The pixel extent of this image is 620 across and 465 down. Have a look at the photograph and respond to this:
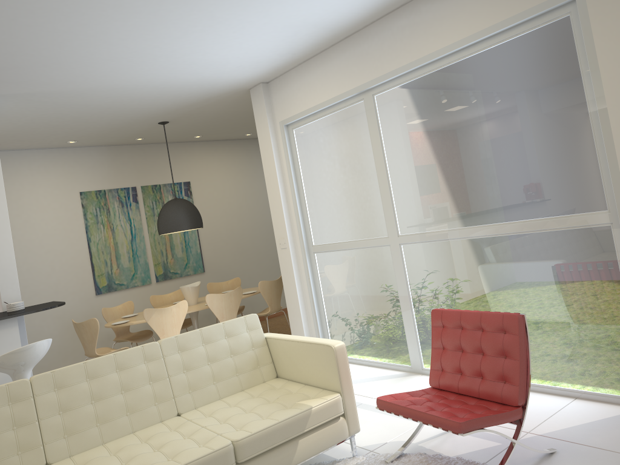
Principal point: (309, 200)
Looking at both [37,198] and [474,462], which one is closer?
[474,462]

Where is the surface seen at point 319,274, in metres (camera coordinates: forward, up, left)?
(5.90, -0.81, -0.10)

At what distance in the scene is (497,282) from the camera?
163 inches

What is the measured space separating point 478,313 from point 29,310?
3.49 metres

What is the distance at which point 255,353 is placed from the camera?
12.9 feet

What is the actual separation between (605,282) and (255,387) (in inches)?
97.2

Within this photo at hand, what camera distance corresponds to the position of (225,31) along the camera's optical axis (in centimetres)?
440

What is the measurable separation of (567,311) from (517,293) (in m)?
0.38

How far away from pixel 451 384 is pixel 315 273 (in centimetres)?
274

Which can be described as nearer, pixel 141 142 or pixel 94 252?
pixel 94 252

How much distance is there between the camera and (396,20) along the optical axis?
15.0 ft

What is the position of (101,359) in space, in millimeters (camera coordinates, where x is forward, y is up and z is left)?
(3347, -990, 1302)

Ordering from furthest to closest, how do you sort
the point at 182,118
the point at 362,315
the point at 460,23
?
1. the point at 182,118
2. the point at 362,315
3. the point at 460,23

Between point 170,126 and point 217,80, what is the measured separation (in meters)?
2.07

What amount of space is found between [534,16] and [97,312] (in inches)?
265

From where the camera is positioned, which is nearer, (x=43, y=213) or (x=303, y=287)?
(x=303, y=287)

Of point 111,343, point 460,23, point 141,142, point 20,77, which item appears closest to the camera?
point 460,23

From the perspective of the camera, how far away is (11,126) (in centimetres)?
615

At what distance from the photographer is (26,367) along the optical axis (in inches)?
155

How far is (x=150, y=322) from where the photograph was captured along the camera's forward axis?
597cm

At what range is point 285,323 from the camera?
8675mm

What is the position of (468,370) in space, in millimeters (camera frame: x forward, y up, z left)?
(3266, -1032, -968)

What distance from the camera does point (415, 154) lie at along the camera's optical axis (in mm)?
4652
